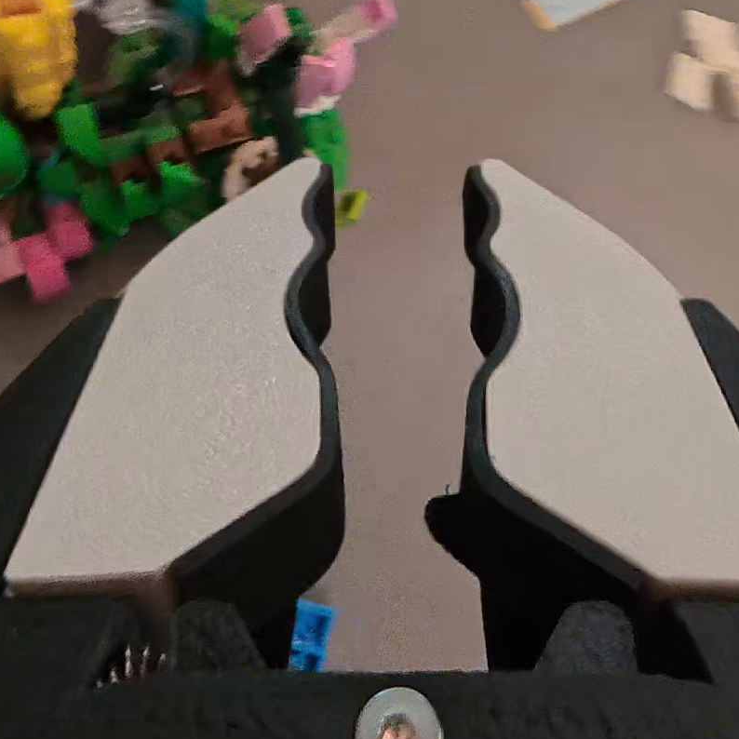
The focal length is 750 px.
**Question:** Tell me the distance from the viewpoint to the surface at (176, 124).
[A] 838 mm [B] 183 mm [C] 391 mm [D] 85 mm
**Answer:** B

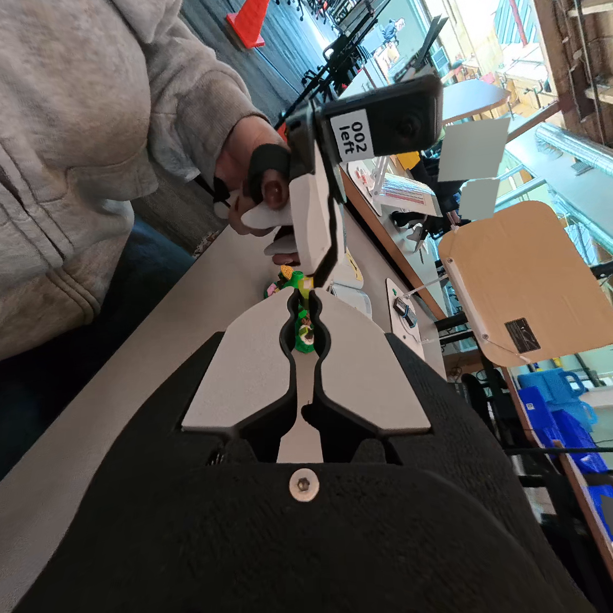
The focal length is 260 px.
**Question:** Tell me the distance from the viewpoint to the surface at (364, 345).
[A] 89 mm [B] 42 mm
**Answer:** A

